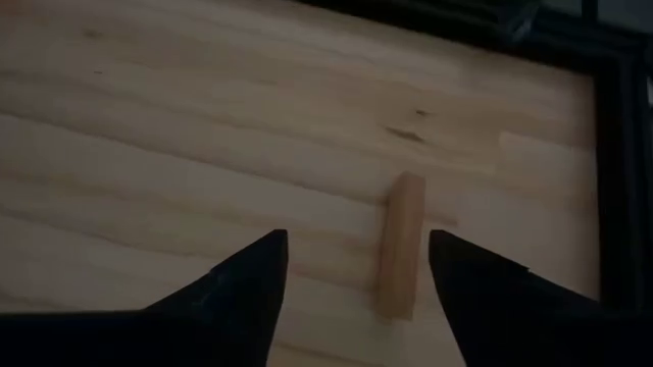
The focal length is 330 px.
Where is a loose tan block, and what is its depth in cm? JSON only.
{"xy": [400, 245], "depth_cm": 18.3}
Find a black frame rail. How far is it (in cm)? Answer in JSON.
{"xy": [612, 173], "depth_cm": 21.0}
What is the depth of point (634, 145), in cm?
21.2
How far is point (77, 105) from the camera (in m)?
0.20
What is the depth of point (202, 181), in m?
0.19
